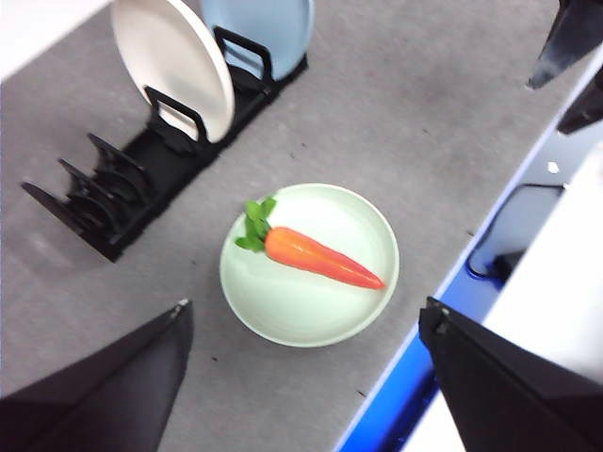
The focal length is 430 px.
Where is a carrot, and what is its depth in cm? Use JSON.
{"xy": [285, 245], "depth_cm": 47.6}
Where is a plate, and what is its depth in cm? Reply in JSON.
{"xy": [296, 308], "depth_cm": 47.9}
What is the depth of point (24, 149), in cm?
64.8
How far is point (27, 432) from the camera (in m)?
0.064
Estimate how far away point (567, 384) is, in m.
0.081
